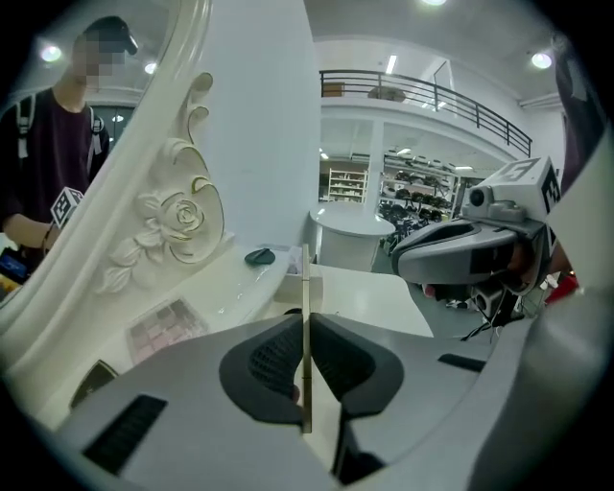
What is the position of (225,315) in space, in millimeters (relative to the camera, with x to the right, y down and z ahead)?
(-90, 81, 143)

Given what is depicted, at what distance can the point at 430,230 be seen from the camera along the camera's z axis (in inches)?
4.47

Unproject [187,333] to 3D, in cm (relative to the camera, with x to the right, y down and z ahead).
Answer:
(-11.8, 8.9, 10.8)

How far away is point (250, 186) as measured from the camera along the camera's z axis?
1.259 ft

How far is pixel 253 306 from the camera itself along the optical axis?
16.4 centimetres

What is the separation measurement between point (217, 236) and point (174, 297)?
12.9cm

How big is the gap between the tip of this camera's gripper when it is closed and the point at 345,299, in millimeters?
214

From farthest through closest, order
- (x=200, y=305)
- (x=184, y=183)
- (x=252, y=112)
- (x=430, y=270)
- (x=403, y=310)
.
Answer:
(x=252, y=112)
(x=403, y=310)
(x=184, y=183)
(x=200, y=305)
(x=430, y=270)

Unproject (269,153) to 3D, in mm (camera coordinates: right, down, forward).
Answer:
(-125, -309, 442)

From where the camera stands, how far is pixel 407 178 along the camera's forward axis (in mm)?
2891

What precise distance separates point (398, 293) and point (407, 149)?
4.11m

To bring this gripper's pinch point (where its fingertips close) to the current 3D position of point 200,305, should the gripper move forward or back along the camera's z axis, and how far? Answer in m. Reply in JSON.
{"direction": "forward", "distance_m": 0.036}

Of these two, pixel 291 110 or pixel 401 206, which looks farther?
pixel 401 206

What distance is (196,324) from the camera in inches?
4.71

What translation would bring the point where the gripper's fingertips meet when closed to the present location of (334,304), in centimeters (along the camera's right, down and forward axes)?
(5.1, 7.1, 17.5)

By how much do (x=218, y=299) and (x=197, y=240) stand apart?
0.351 feet

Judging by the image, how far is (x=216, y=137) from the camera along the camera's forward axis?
0.727 feet

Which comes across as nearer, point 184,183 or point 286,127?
point 184,183

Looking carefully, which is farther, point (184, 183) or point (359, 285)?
point (359, 285)

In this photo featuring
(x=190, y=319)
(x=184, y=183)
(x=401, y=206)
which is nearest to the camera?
(x=190, y=319)

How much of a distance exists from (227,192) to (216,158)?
0.08 metres

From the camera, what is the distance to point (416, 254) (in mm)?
93

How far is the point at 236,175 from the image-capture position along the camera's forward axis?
1.040ft

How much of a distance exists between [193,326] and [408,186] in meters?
4.08

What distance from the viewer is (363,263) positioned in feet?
3.03

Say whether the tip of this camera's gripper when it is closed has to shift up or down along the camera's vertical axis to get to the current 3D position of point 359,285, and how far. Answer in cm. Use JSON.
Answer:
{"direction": "down", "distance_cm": 4.9}

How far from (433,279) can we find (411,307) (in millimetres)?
249
